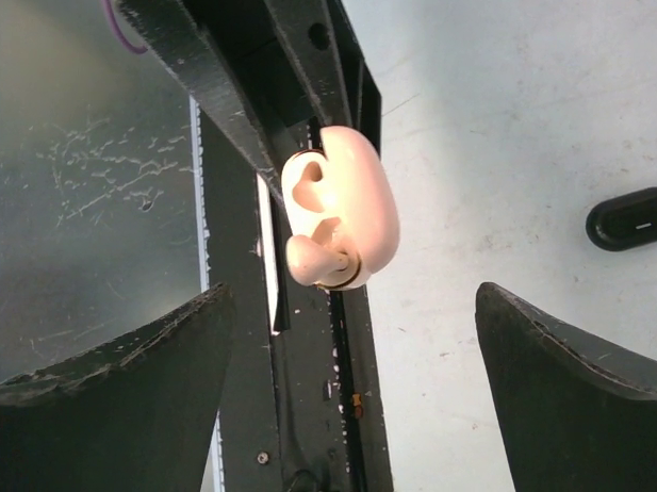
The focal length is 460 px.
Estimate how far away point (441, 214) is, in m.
0.39
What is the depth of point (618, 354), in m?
0.09
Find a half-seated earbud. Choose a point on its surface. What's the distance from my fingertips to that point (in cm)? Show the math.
Where the fingertips would meet: at (354, 292), depth: about 14.9 cm
Half-seated earbud: at (338, 196), depth: about 14.9 cm
Ahead = object depth - fingertip depth = 14.9 - 14.9 = 0.0 cm
Right of the fingertips: about -0.5 cm
Down from the fingertips: about -3.1 cm
Total distance = sqrt(ahead^2 + right^2 + down^2) = sqrt(0.0^2 + (-0.5)^2 + (-3.1)^2) = 3.1 cm
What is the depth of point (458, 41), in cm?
41.1
